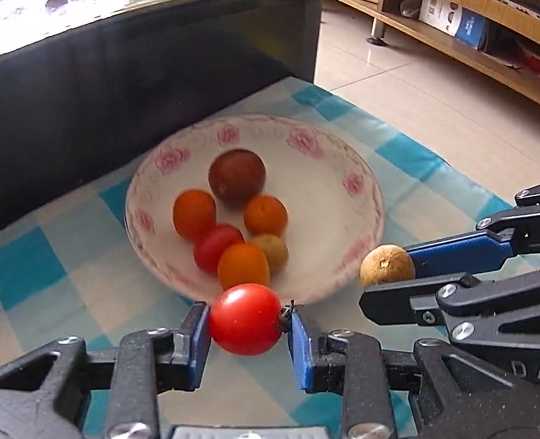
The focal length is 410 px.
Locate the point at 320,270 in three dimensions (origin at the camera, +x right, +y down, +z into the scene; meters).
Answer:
(0.034, 0.034, 0.270)

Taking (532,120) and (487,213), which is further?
(532,120)

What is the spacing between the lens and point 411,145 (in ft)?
1.240

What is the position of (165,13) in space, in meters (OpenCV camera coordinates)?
(-0.077, -0.156, 0.272)

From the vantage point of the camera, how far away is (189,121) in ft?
1.210

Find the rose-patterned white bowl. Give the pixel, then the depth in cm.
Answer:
(355, 189), 30.3 cm

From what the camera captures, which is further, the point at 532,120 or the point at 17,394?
the point at 532,120

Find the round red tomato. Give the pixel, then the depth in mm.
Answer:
[246,318], 137 mm

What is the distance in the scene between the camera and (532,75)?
96.8cm

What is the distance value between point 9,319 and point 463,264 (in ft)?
0.916

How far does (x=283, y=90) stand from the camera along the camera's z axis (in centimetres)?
41.4

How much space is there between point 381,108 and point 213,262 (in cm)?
84.3

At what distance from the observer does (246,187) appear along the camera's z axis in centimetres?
28.8

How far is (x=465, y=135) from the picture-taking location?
3.025 ft

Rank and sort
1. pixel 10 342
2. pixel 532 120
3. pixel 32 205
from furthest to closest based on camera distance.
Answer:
pixel 532 120, pixel 32 205, pixel 10 342

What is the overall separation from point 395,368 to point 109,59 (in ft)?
0.909

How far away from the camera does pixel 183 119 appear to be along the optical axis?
0.362m

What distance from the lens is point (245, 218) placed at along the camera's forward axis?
278 millimetres

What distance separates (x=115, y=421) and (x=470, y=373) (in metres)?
0.077
